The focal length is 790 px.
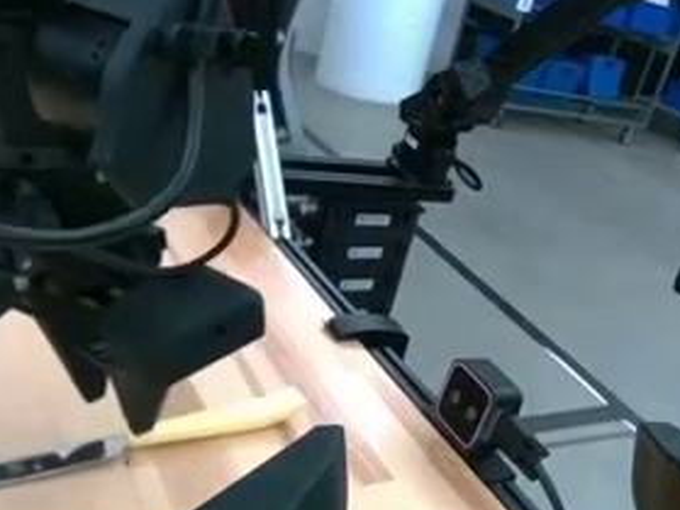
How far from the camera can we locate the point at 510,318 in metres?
2.493

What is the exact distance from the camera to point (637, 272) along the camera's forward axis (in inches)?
130.00

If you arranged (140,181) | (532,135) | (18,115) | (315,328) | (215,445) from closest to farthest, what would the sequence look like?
(140,181)
(18,115)
(215,445)
(315,328)
(532,135)

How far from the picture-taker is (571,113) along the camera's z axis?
17.243 feet

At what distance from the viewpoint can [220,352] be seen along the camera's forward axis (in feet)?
1.132

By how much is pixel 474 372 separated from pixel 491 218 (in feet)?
10.170

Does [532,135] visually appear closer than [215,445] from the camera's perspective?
No

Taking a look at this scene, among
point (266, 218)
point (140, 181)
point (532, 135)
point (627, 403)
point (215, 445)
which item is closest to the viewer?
point (140, 181)

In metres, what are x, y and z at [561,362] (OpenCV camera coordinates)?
(0.705, 0.340, 2.427)

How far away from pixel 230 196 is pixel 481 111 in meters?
0.648

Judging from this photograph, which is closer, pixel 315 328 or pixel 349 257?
pixel 315 328

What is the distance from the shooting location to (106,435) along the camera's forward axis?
17.53 inches

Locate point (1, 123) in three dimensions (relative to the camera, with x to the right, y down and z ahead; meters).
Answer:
(-0.138, -0.053, 0.346)

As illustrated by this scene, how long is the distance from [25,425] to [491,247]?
112.94 inches

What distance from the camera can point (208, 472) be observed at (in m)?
0.438

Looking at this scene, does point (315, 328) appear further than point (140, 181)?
Yes

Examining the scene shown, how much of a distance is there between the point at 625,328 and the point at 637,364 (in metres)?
0.248

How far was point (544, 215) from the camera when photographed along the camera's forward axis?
3.721 metres

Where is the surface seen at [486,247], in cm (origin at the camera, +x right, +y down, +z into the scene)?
(60.0, -2.7, 318.5)

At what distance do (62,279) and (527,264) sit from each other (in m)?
2.888

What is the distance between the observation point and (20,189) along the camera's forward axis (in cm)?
35.0

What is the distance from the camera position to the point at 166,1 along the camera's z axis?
0.912 ft

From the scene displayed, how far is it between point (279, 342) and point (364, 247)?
36.5cm
